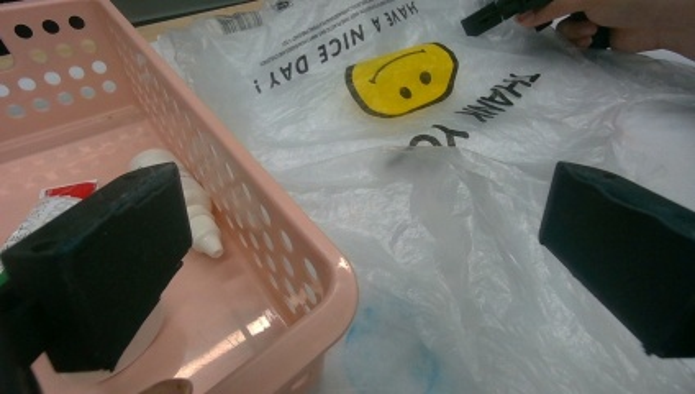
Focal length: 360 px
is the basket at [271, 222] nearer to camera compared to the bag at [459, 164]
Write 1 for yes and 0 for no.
1
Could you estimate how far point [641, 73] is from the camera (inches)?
14.3
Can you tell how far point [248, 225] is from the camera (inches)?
6.4
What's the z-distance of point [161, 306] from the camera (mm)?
178
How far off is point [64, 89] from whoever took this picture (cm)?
25.5
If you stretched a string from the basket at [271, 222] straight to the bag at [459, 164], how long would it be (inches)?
6.9
